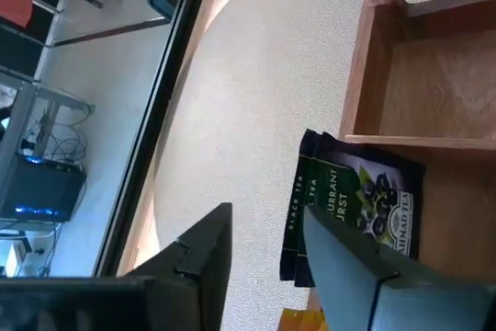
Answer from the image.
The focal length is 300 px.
Q: After a vertical cut through the gripper's center, which piece, right or left, should I keep to get rid of the dark tea packet seen at 364,184?
A: left
Q: To slide the wooden tray seen at 441,104 away from the centre of the photo, which side of it should you push on, right or left?
A: left
Q: If this photo were placed immediately to the right of another photo, would the wooden tray seen at 441,104 be closer to the join than to this photo's outer edge?
A: no
Q: Where should a robot be, left or right of the dark tea packet seen at 364,184, to pull it away from the side edge of the picture it's nearest?
A: left
